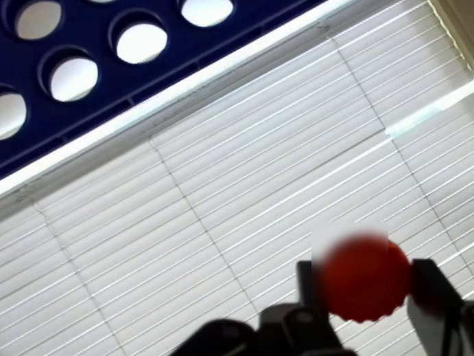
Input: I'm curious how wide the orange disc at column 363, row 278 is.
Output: Just about 0.028 metres.
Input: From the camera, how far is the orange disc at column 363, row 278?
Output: It's roughly 0.153 metres from the lens.
